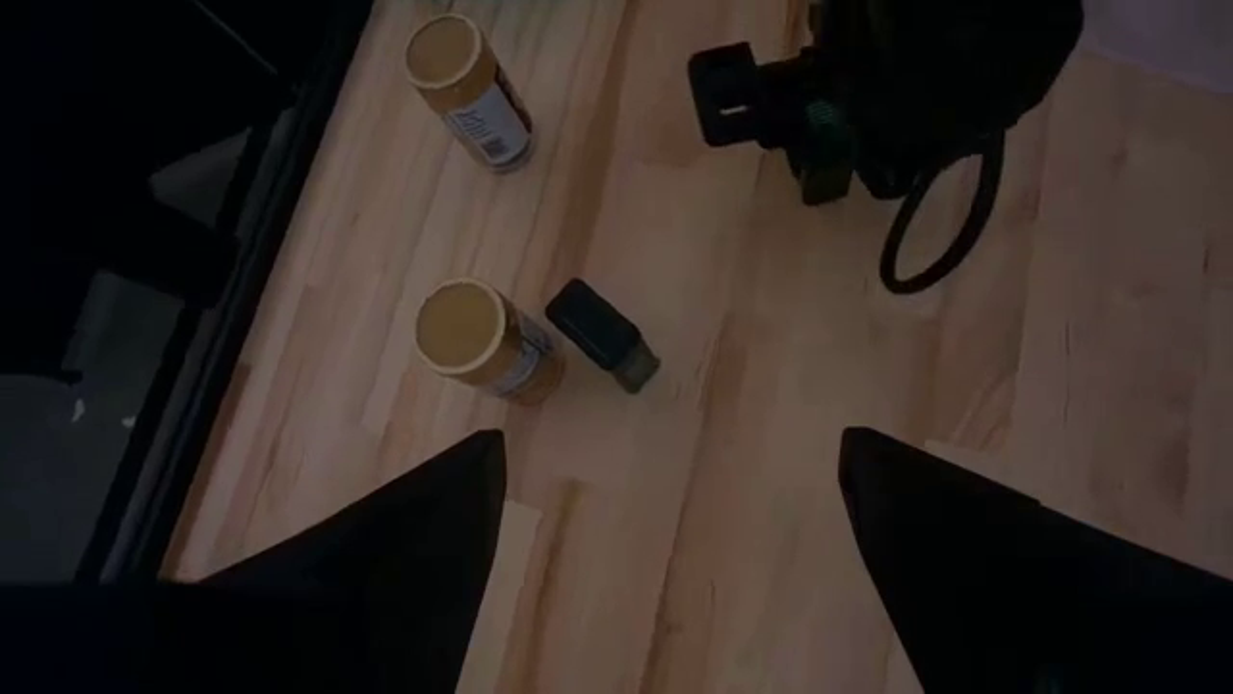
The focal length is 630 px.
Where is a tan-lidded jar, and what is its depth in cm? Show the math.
Position in the image: (455, 74)
Edge pixels: (440, 112), (503, 76)
Size in pixels = √((503 − 440)² + (112 − 76)²) = 73 px
True size ≈ 5.0 cm
Distance = focal length × true size / size in pixels = 630 × 5.0 / 73 = 43.2 cm
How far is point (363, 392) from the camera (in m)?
0.487
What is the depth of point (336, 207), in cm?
53.7
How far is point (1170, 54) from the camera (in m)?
0.412
